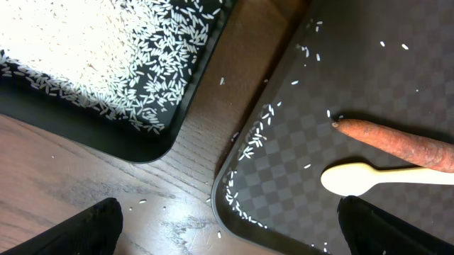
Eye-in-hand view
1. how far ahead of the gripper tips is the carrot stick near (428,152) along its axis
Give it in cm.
The approach-axis offset between the TCP and the carrot stick near (428,152) is 10.8 centimeters.
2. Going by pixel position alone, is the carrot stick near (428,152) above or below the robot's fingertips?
In the picture, the carrot stick near (428,152) is above the robot's fingertips.
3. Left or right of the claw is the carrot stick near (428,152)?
Aligning the TCP with the carrot stick near (428,152) requires a shift to the right.
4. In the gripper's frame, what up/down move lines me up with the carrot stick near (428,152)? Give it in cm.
In the gripper's frame, the vertical correction needed to align with the carrot stick near (428,152) is 4.0 centimeters down.
